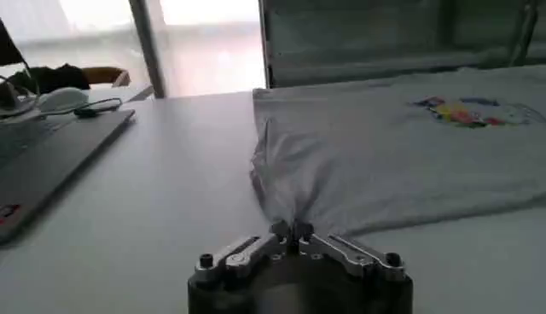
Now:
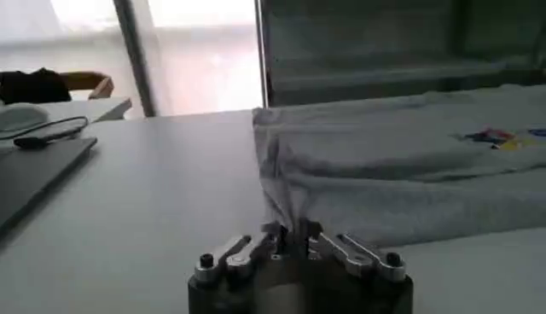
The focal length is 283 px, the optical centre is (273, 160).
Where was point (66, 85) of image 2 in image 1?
[87, 79]
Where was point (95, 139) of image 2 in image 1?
[133, 111]
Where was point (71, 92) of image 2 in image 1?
[91, 85]
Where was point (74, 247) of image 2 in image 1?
[134, 167]
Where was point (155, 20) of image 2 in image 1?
[166, 19]
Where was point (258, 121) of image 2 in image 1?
[257, 99]
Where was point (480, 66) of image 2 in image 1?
[464, 57]
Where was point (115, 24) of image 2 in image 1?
[131, 23]
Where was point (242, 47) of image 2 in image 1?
[246, 43]
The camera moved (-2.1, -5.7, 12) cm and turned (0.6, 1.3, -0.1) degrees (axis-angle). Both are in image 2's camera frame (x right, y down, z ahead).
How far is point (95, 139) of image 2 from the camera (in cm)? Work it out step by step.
In image 1: (133, 111)
Lens distortion: small
Corrected for the turn = (133, 111) rotated by (-0.6, -1.3, 0.1) degrees = (125, 113)
Disparity in x = 125 - 95 = 30 px
Pixels from centre = 125 - 273 = -148 px
Depth = (focal length * move right - pixels from centre * move ahead) / disparity = (283 * (-2.1) - (-148) * 12) / 30 = (-594.3 - (-1776)) / 30 = 1181.7 / 30 = 39.4 cm
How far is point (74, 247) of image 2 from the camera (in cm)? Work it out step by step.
In image 1: (134, 167)
Lens distortion: small
Corrected for the turn = (134, 167) rotated by (-0.6, -1.3, 0.1) degrees = (126, 170)
Disparity in y = 170 - 247 = -77 px
Pixels from centre = 170 - 160 = 10 px
Depth = (focal length * move down - pixels from centre * move ahead) / disparity = (283 * (-5.7) - 10 * 12) / (-77) = (-1613.1 - 120) / (-77) = -1733.1 / (-77) = 22.5 cm
